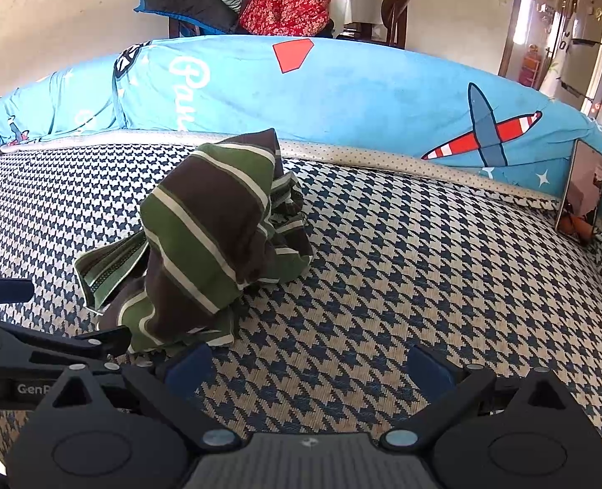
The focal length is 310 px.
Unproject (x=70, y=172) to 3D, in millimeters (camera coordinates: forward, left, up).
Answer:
(438, 412, 139)

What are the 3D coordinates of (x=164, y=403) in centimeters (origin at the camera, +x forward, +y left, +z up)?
(6.3, 3.3, -3.7)

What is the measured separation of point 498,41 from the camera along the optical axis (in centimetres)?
239.7

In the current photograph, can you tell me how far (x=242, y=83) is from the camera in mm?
430

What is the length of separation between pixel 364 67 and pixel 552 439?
1.476ft

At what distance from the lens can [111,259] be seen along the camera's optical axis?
23.2cm

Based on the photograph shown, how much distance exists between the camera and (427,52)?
9.636 feet

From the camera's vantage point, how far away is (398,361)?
22.0 centimetres

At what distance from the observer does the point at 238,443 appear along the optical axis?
0.169 feet

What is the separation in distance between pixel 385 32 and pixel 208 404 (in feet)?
6.952

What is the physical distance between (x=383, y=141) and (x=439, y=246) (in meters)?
0.189

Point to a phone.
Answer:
[582,191]

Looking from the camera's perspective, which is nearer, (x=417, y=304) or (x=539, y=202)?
(x=417, y=304)

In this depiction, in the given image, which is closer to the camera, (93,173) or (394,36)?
(93,173)

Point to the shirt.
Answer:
(207,242)

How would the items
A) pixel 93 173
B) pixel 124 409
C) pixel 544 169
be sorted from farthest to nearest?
pixel 93 173 → pixel 544 169 → pixel 124 409

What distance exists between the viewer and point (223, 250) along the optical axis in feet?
0.652

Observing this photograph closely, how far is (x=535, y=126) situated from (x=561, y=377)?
34.9cm

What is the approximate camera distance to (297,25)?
104.4 cm
